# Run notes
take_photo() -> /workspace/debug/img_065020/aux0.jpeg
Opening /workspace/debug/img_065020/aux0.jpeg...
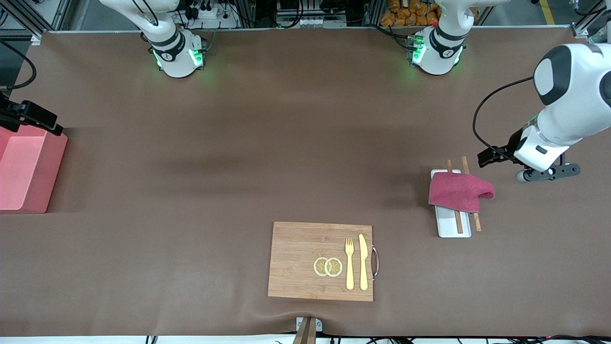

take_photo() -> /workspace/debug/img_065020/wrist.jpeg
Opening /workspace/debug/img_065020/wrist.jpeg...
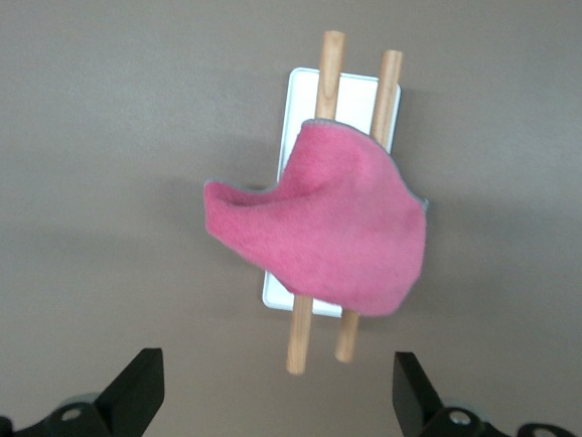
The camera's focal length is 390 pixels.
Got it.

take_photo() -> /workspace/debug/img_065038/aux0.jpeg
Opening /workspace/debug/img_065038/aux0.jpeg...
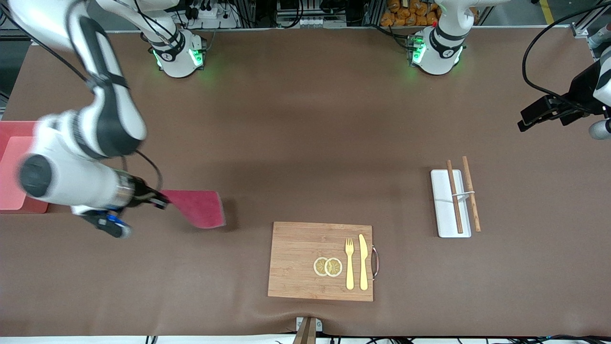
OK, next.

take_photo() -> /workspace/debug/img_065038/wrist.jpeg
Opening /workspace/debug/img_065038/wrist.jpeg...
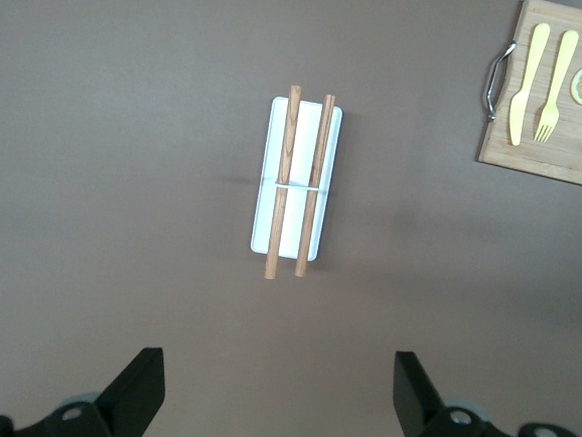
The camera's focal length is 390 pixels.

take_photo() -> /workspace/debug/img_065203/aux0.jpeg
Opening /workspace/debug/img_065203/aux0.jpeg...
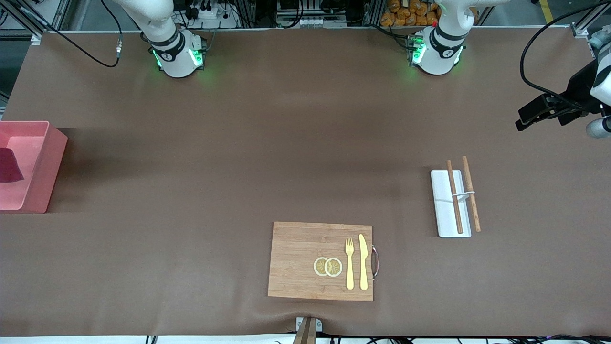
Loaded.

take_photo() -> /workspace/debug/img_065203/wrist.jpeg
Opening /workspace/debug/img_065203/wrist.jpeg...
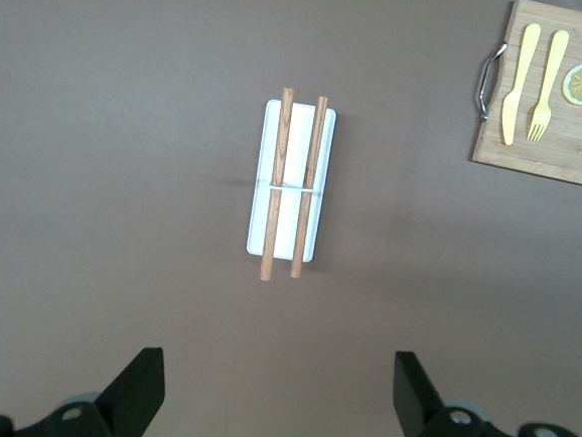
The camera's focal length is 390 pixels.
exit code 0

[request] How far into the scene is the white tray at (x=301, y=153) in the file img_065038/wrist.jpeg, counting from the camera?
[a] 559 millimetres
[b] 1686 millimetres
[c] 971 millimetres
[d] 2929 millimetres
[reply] a
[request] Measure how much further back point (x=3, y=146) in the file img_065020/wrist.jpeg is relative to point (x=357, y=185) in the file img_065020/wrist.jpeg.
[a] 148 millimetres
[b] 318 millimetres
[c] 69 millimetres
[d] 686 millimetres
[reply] a
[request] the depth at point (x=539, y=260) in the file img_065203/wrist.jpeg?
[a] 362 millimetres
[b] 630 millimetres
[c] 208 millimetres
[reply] b
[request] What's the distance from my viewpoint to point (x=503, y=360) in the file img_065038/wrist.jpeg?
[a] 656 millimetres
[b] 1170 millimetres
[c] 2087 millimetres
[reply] a
